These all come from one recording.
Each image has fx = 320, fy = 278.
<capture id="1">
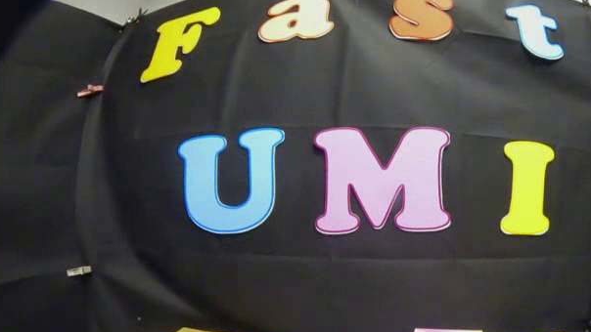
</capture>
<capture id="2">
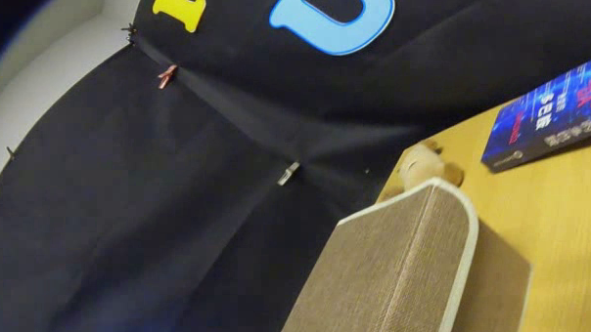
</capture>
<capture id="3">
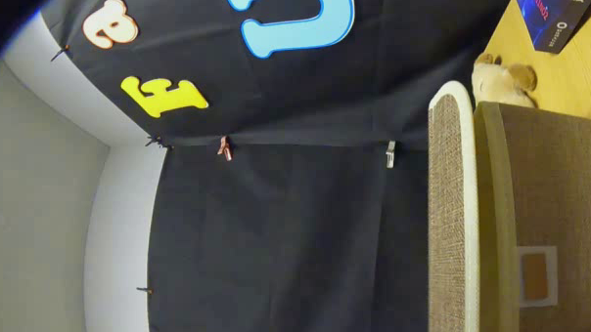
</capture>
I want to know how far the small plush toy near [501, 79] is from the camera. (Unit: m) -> 0.453 meters.
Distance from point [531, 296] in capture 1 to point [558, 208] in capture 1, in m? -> 0.320 meters.
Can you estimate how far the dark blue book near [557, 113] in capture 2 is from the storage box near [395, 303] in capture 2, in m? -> 0.395 meters.
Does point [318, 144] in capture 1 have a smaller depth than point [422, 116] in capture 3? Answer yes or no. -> Yes.
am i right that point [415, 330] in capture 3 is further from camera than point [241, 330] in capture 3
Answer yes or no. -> No.
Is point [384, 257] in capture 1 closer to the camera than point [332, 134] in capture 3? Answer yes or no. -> Yes.
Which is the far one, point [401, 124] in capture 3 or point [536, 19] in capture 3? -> Point [401, 124] in capture 3.
